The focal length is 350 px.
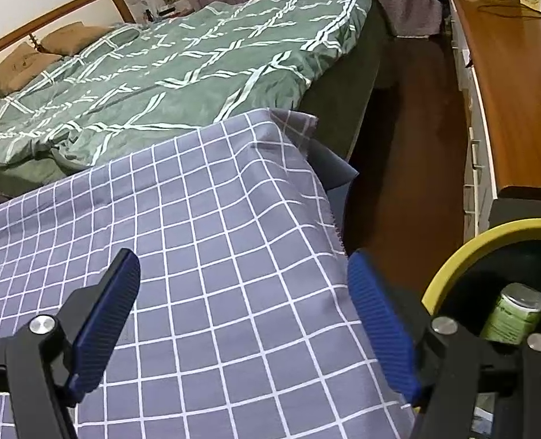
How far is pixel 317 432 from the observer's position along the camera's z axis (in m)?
0.158

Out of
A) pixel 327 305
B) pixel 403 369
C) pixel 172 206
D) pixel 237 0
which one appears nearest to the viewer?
pixel 403 369

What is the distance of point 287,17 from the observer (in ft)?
4.527

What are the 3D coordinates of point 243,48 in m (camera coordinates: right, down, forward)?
(-0.092, -0.612, 1.159)

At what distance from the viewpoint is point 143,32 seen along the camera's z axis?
6.934ft

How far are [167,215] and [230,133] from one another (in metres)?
0.107

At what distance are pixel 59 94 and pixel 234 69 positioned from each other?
1.121 metres

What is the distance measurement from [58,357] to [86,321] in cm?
1.3

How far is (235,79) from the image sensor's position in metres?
0.916

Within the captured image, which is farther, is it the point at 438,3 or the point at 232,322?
the point at 438,3

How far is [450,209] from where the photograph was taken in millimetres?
1244

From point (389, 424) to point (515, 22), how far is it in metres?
1.334

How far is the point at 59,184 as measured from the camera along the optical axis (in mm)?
361

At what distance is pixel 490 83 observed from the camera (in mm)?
655

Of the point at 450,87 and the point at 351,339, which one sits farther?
the point at 450,87

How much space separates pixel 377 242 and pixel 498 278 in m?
0.987

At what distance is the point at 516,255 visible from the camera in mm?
265

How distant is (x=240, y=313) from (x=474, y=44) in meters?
1.029

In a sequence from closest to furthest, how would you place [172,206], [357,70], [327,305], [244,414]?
[244,414], [327,305], [172,206], [357,70]

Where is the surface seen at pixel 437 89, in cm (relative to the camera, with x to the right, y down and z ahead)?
(102.4, -74.3, 184.9)

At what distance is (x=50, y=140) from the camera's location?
100.2cm

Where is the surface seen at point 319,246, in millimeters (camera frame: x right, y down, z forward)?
(34, 19, 247)

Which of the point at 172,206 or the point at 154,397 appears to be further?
the point at 172,206
